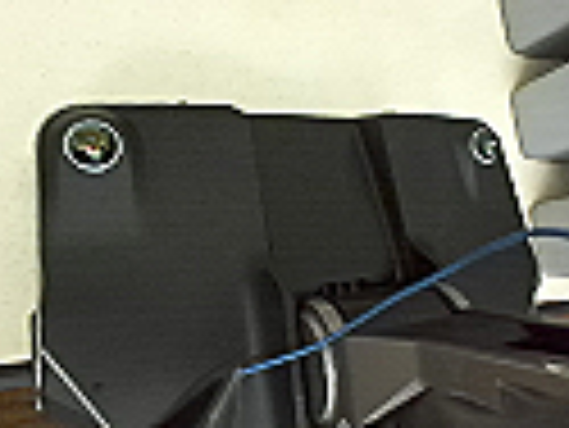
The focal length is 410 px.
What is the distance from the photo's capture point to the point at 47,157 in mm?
418

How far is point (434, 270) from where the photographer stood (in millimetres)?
524

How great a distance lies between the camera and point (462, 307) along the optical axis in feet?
1.371

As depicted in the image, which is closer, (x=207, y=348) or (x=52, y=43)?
(x=207, y=348)

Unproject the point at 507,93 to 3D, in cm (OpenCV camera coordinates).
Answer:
(54.9, -29.7, 99.6)

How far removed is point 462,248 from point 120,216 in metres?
0.436

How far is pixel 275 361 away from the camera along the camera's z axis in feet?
1.269

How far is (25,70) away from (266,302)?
59.6cm

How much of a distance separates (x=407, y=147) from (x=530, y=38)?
0.631m

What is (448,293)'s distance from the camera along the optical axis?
0.428 meters

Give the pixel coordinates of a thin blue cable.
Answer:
(407,293)

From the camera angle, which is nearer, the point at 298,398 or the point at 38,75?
the point at 298,398

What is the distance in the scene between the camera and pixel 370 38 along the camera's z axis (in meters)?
0.940

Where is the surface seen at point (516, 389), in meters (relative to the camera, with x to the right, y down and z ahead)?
(0.127, 0.096, 0.221)

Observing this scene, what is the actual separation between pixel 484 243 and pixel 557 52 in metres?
0.665

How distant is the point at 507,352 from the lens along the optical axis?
24.5 centimetres

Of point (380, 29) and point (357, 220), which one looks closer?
point (357, 220)

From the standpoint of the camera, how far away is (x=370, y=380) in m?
0.341
